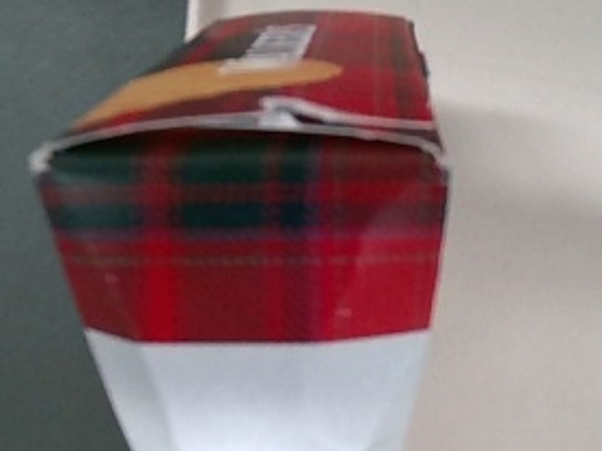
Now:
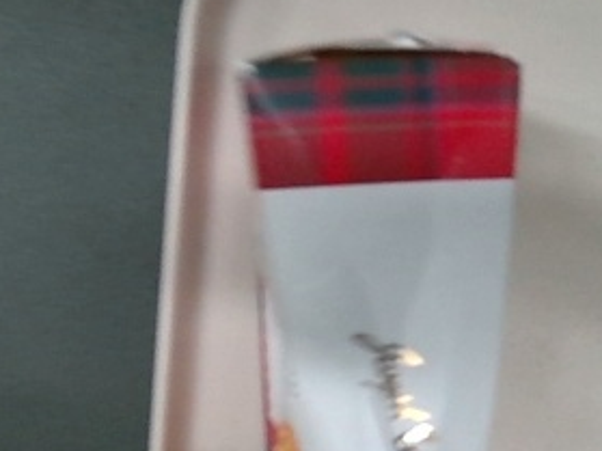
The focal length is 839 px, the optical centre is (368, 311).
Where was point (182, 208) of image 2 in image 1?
hidden
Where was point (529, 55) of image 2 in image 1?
[486, 5]
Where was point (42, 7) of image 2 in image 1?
out of view
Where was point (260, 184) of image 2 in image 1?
moved
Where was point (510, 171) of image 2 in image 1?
moved
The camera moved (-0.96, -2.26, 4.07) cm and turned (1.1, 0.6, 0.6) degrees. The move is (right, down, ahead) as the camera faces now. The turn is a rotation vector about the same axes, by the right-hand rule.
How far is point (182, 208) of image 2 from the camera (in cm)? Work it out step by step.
In image 1: hidden, so can't triangulate
Depth by eye ~ 21.7 cm
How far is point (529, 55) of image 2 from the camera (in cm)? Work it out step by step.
In image 1: (486, 5)
Lens distortion: small
With the camera's turn undone = (486, 5) rotated by (-1.1, -0.6, -0.6) degrees = (473, 22)
Parallax in x = 473 - 529 = -56 px
Pixels from centre = 473 - 368 = 105 px
Depth = (focal length * move right - pixels from centre * move ahead) / parallax = (839 * (-0.96) - 105 * 4.07) / (-56) = (-805.44 - 427.35) / (-56) = -1232.79 / (-56) = 22.0 cm
